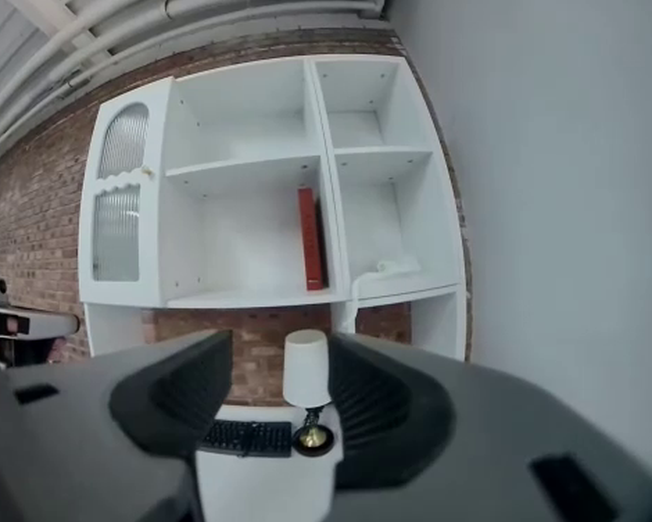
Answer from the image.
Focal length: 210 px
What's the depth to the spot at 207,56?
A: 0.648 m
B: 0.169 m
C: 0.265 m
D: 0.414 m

A

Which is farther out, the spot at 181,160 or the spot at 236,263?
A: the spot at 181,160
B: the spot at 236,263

B

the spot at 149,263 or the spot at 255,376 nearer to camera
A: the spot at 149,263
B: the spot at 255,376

A

